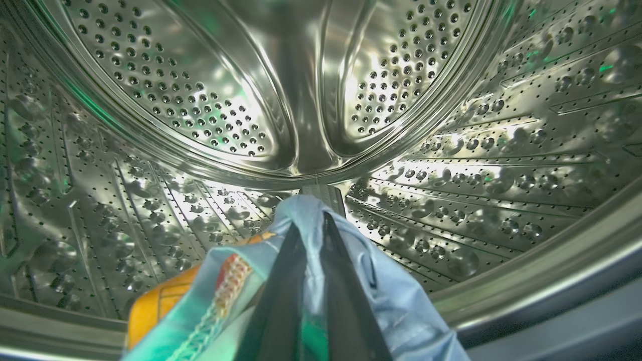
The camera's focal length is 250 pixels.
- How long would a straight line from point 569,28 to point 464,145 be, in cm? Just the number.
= 13.5
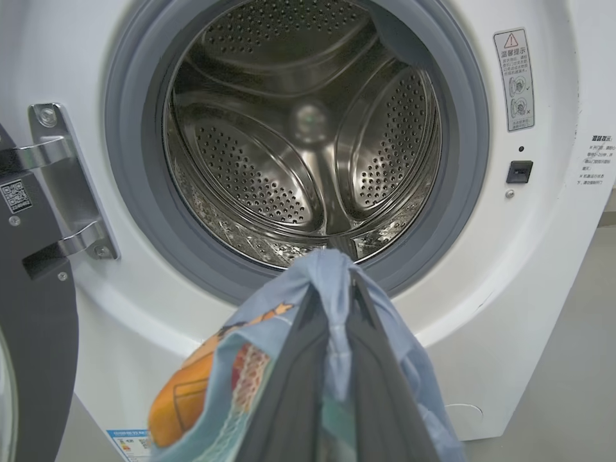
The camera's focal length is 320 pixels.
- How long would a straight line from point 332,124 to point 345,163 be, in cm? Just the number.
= 7.9
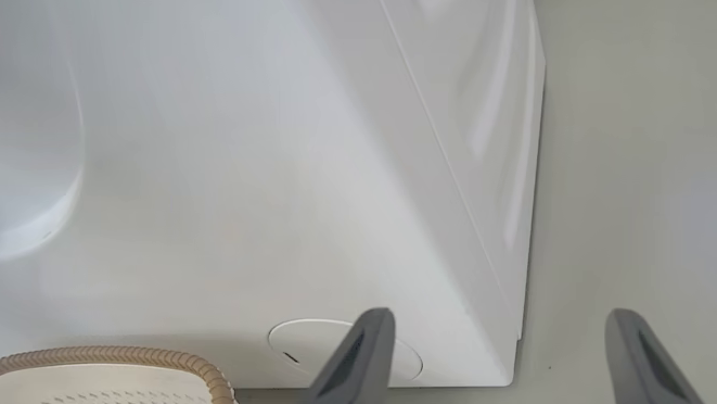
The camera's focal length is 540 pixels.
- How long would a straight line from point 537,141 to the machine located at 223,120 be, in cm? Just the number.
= 38.5
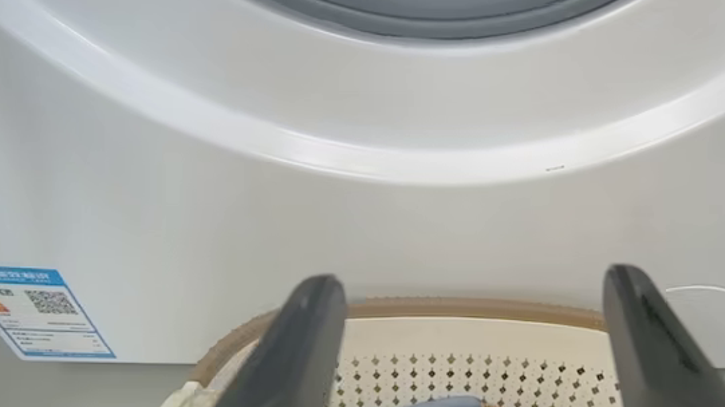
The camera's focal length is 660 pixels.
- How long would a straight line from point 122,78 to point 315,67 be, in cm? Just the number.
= 9.0
